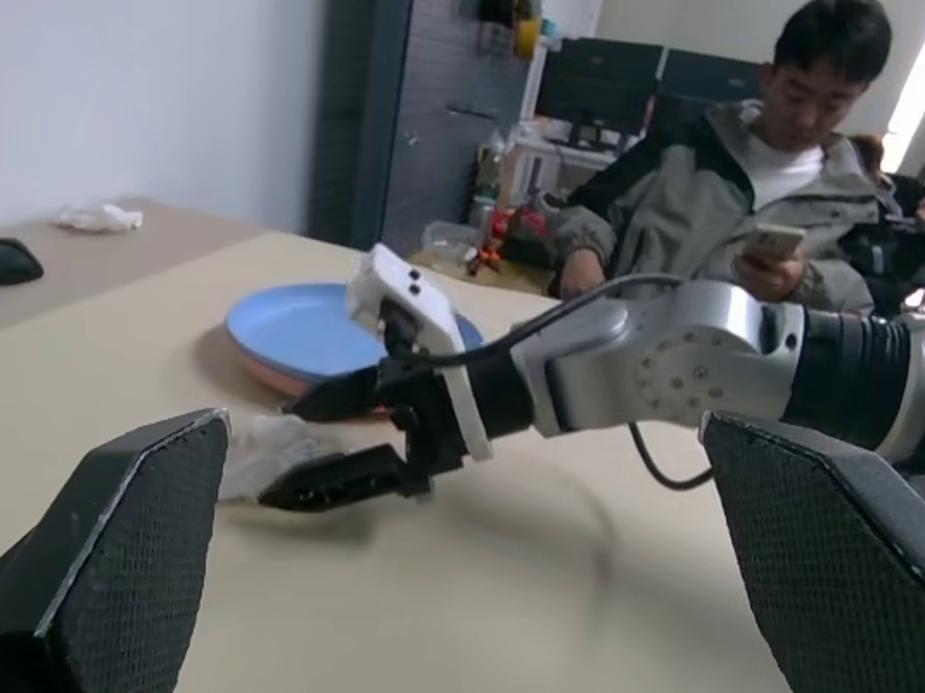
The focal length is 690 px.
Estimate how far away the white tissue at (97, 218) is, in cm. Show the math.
Real size: about 8.1 cm
Endpoints: (59, 218), (142, 218)
Apparent size = 142 - 59 = 83 px
Distance from the camera = focal length * real size / apparent size = 690 * 8.1 / 83 = 67.3 cm
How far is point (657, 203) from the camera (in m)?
1.263
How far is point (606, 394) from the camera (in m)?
0.317
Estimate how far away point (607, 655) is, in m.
0.291
